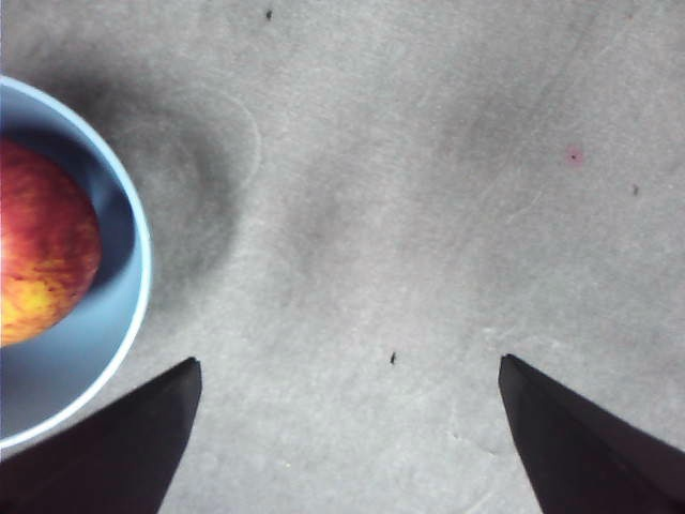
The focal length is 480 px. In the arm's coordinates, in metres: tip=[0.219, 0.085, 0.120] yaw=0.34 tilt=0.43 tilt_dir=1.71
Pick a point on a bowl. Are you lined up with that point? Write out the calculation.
Bowl: pixel (54, 372)
Going straight down, the gripper lands at: (331, 329)
Error right in the image ≈ -0.105 m
Error up in the image ≈ -0.013 m
Image right, in the arm's axes = (cos(yaw), sin(yaw)) = (cos(0.34), sin(0.34)) = (0.943, 0.333)
Image up, in the arm's axes = (-sin(yaw), cos(yaw)) = (-0.333, 0.943)
Move = error right * image right + error up * image up = -0.105 * (0.943, 0.333) + (-0.013) * (-0.333, 0.943) = (-0.095, -0.047) m
New position = tip + move = (0.219, 0.085) + (-0.095, -0.047) = (0.124, 0.038) m
Distance to move = sqrt((-0.095)^2 + (-0.047)^2) = 0.106 m
Lined up (within 0.02 m)? 0.106 >= 0.02, so no
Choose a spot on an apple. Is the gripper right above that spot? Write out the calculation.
Apple: pixel (50, 254)
Going straight down, the gripper lands at: (331, 329)
Error right in the image ≈ -0.091 m
Error up in the image ≈ 0.030 m
Image right, in the arm's axes = (cos(yaw), sin(yaw)) = (cos(0.34), sin(0.34)) = (0.943, 0.333)
Image up, in the arm's axes = (-sin(yaw), cos(yaw)) = (-0.333, 0.943)
Move = error right * image right + error up * image up = -0.091 * (0.943, 0.333) + 0.030 * (-0.333, 0.943) = (-0.096, -0.002) m
New position = tip + move = (0.219, 0.085) + (-0.096, -0.002) = (0.123, 0.083) m
Distance to move = sqrt((-0.096)^2 + (-0.002)^2) = 0.096 m
Lined up (within 0.02 m)? 0.096 >= 0.02, so no
